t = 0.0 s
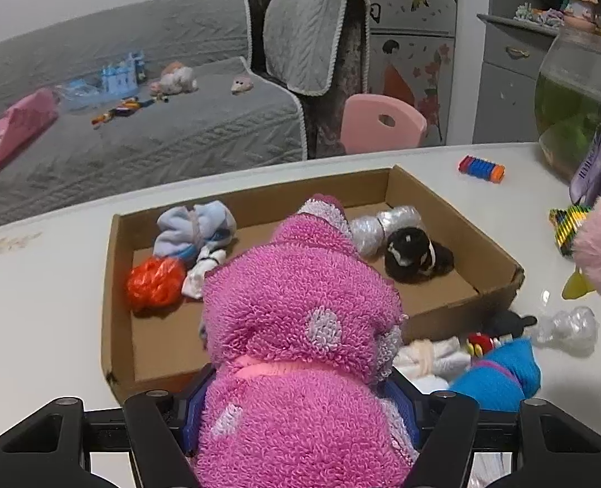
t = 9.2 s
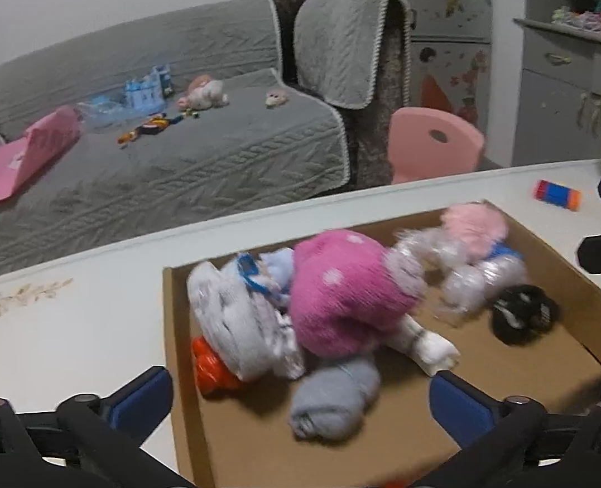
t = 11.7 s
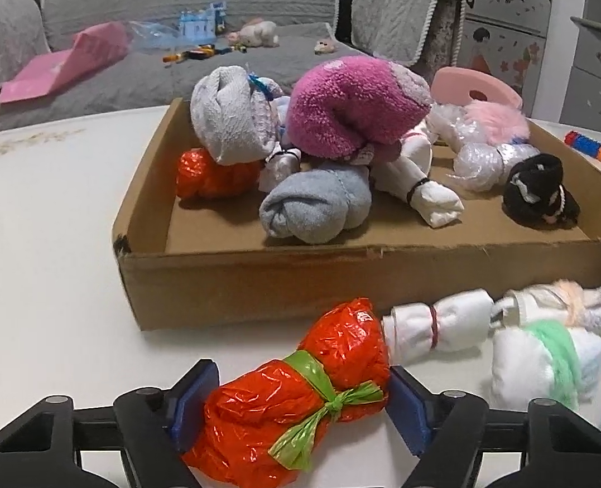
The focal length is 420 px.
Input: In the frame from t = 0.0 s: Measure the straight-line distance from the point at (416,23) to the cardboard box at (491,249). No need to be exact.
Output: 1.33 meters.
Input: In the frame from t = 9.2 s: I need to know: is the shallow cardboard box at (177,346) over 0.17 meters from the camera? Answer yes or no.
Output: Yes.
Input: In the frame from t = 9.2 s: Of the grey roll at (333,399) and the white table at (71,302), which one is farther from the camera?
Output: The white table.
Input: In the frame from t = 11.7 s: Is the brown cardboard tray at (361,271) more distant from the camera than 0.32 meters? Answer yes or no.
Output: No.
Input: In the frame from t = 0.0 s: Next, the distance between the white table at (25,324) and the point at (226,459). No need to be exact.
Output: 0.35 meters.
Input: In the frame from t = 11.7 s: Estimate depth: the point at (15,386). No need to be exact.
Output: 0.15 meters.
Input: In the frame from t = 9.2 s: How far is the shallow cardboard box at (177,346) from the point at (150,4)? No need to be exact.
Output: 1.56 meters.
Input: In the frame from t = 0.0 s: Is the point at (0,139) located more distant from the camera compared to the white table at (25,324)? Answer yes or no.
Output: Yes.
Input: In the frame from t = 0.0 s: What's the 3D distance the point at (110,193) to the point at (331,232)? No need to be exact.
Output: 1.11 meters.
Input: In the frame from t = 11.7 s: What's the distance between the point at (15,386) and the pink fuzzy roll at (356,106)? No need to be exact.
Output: 0.22 meters.
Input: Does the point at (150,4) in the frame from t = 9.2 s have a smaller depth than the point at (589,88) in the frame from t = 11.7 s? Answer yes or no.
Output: No.
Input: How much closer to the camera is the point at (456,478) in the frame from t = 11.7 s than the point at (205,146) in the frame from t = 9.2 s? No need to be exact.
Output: 1.00 meters.
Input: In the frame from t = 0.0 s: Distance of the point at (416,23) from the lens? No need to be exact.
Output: 1.36 meters.
